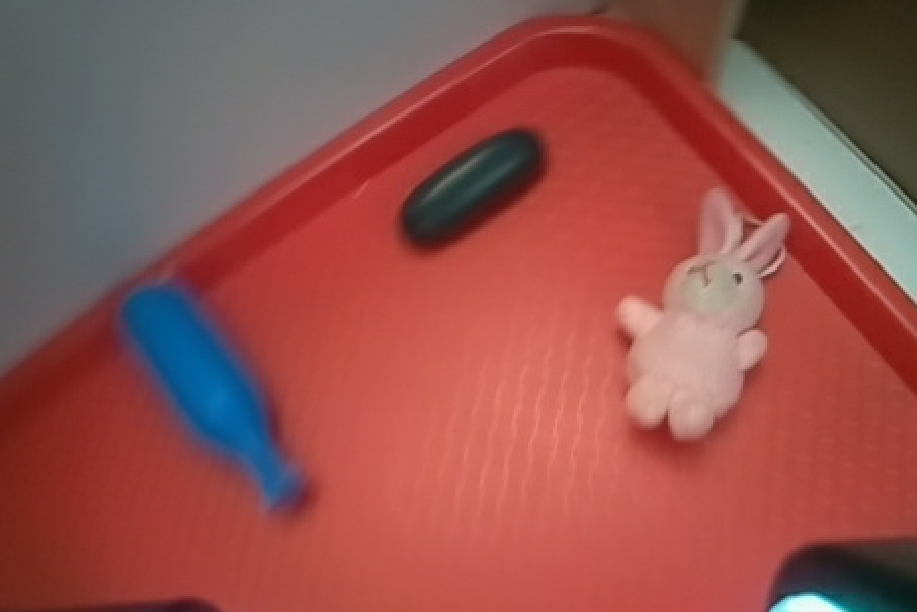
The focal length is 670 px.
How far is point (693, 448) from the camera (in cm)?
26.2
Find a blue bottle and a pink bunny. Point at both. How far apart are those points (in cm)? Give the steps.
Blue bottle: pixel (207, 381), depth: about 26.2 cm
Pink bunny: pixel (697, 345), depth: about 23.5 cm
Offset in the image plane: about 18.7 cm
Depth offset = 26.2 - 23.5 = 2.7 cm
Total distance = sqrt(offset in the image plane^2 + depth offset^2) = sqrt(18.7^2 + 2.7^2) = 18.9 cm
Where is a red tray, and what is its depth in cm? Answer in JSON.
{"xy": [507, 558], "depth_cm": 25.6}
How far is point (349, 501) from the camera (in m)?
0.27
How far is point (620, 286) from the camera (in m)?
0.28
